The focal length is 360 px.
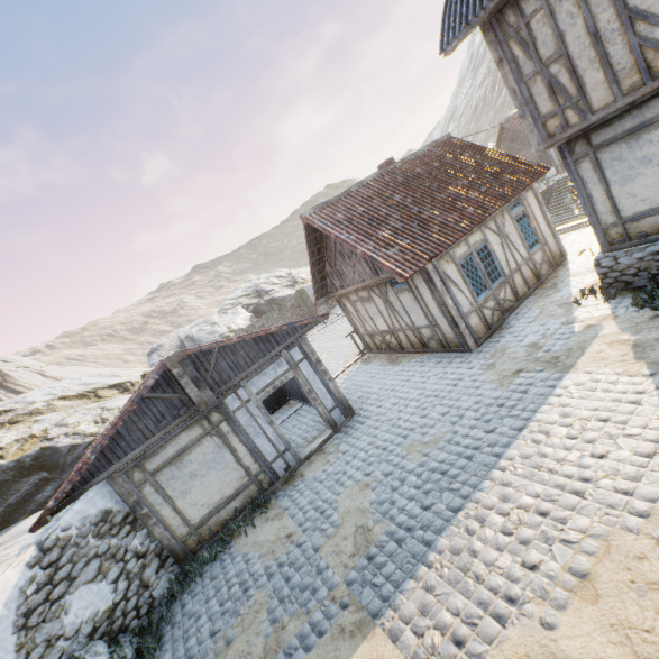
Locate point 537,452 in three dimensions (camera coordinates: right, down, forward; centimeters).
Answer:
(350, 207, 594)

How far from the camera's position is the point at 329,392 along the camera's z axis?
1071cm

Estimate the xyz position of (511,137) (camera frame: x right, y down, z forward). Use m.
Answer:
(15.44, -16.27, 29.97)

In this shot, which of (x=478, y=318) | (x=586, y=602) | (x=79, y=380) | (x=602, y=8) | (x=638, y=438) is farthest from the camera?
(x=79, y=380)

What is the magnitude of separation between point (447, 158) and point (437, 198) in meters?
2.80

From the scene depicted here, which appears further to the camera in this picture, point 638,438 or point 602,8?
point 602,8

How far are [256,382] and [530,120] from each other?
359 inches

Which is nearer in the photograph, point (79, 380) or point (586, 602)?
point (586, 602)

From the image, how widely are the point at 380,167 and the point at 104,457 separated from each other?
1285cm

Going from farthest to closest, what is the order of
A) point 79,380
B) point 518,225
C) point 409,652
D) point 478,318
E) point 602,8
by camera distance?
1. point 79,380
2. point 518,225
3. point 478,318
4. point 602,8
5. point 409,652

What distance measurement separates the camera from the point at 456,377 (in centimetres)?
961

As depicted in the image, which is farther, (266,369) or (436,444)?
(266,369)

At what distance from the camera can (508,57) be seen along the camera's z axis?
24.6 feet

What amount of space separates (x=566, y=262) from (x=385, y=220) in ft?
22.0

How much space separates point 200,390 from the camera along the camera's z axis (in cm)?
896

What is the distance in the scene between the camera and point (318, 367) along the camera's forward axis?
10648mm

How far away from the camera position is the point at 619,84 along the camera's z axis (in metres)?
6.45

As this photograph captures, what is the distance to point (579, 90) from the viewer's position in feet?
22.6

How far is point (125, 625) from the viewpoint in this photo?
7.38 metres

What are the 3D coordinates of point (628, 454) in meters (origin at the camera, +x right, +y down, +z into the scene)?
(4.28, 1.78, 5.02)

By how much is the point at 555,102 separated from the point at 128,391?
25.5m

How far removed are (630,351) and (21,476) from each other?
2273 cm

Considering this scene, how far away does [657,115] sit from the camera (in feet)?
22.0
